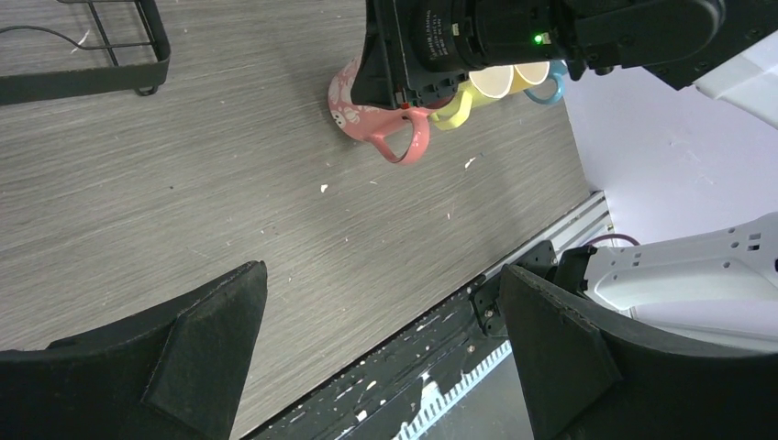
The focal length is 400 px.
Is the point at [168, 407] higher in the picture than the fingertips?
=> no
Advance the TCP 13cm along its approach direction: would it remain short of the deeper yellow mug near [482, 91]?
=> yes
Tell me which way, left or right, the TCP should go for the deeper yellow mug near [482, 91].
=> right
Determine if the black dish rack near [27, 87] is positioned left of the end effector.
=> yes
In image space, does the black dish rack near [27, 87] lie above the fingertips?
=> yes
